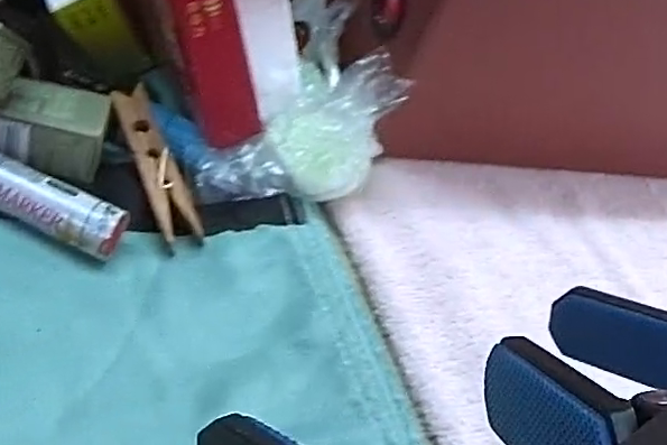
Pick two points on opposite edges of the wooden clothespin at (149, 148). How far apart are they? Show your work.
True size ≈ 4.5 cm
Opposite edges: (127, 91), (177, 219)
Size in the image = √((177 - 127)² + (219 - 91)²) = 137 px
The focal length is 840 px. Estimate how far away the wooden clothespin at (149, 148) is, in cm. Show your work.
Depth = focal length × true size / size in the image = 840 × 4.5 / 137 = 27.6 cm
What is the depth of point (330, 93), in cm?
28.3
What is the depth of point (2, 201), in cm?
24.4
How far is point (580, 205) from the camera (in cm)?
33.0
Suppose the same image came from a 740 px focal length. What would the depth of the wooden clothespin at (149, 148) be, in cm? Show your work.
Depth = focal length × true size / size in the image = 740 × 4.5 / 137 = 24.3 cm
